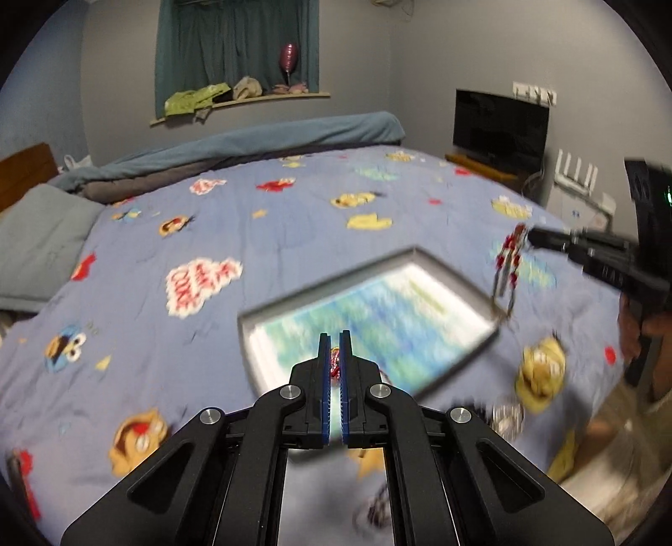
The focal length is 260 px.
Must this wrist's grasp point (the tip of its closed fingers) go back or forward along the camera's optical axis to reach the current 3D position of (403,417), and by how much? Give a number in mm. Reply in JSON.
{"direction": "back", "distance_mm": 68}

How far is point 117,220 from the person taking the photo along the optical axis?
626mm

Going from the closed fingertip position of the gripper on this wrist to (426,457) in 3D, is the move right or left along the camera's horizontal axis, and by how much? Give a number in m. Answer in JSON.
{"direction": "right", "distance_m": 0.021}

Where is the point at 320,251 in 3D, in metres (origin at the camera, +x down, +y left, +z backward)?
(-0.047, 0.029, -0.466)

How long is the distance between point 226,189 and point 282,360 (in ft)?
2.279

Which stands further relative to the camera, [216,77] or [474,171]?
[216,77]

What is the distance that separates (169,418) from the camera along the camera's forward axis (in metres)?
0.221

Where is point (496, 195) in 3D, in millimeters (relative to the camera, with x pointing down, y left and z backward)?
(-268, -522, -695)

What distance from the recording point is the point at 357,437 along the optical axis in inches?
2.48

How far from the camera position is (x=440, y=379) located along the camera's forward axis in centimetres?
24.2

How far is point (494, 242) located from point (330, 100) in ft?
7.367

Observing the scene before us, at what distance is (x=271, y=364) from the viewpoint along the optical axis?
0.936 feet

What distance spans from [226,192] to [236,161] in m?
0.370

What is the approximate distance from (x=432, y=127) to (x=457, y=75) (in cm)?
55.4

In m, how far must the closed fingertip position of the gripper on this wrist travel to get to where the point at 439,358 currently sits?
0.200

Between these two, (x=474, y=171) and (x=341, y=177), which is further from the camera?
(x=474, y=171)

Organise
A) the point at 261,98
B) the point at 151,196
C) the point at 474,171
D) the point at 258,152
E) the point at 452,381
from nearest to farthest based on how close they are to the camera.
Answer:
the point at 452,381 → the point at 151,196 → the point at 258,152 → the point at 474,171 → the point at 261,98

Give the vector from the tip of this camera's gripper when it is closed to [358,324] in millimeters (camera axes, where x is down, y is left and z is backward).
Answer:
(25, -29, -200)

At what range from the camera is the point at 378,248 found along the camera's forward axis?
46.5 centimetres

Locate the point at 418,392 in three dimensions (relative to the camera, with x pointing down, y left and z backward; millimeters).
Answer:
(113, -81, -227)

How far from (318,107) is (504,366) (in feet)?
8.091

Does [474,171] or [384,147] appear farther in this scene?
[474,171]

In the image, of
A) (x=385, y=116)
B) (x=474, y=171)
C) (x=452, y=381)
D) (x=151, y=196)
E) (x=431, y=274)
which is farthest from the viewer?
(x=474, y=171)

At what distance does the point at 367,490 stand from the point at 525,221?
2.313 feet

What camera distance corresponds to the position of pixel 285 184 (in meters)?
0.774

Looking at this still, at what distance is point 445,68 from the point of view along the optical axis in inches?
56.56

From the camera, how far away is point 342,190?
0.706 m
